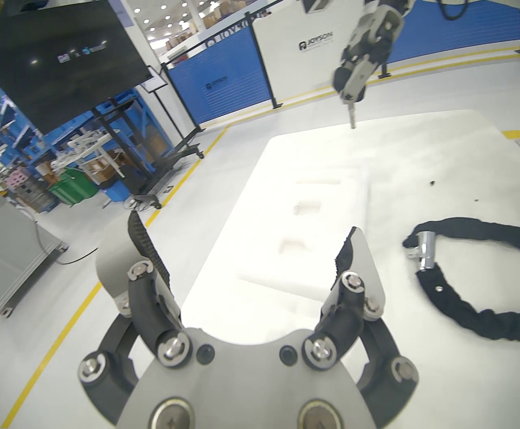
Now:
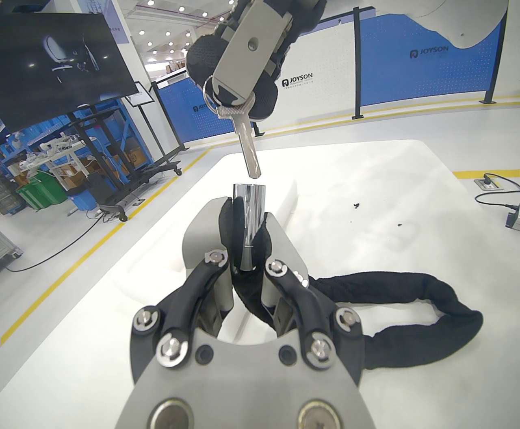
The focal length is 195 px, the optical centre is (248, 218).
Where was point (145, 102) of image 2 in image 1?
[159, 87]
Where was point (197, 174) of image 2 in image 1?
[219, 156]
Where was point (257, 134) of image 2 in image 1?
[275, 106]
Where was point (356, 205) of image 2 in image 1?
[432, 183]
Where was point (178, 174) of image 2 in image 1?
[201, 157]
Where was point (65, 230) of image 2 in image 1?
[104, 221]
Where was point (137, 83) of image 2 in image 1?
[149, 67]
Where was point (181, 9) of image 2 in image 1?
out of view
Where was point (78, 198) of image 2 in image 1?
[110, 190]
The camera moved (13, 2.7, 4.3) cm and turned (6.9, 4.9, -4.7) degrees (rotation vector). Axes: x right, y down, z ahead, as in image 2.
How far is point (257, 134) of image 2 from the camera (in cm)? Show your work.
In image 1: (275, 106)
Lens distortion: small
Without the rotation = (275, 106) rotated by (-6.9, -4.9, 4.7) degrees = (265, 138)
Disparity in x = 265 - 257 = 8 px, too small to triangulate
Depth ~ 309.5 cm
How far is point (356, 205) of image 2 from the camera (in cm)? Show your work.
In image 1: (432, 183)
Lens distortion: too large to triangulate
Depth ~ 34.3 cm
